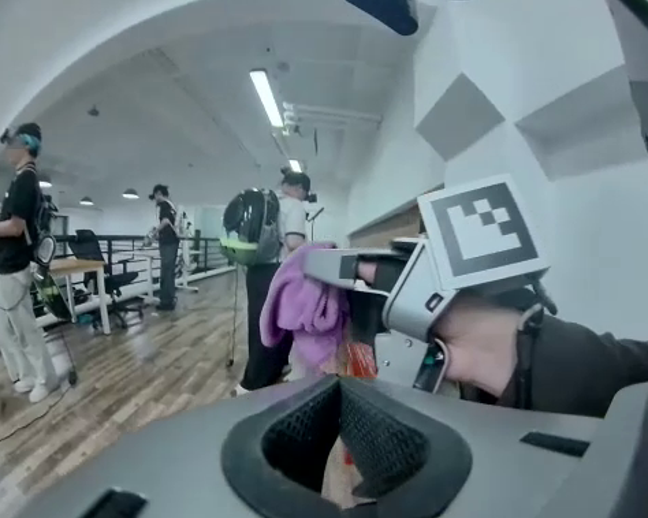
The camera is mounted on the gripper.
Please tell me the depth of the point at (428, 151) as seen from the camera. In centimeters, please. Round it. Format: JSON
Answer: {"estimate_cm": 118}
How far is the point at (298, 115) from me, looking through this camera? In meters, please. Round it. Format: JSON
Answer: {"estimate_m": 2.58}
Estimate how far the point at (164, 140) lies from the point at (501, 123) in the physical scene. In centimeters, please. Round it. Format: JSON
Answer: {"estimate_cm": 522}
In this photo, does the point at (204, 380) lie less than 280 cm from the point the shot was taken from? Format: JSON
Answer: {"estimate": true}
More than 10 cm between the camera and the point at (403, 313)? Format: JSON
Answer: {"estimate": true}
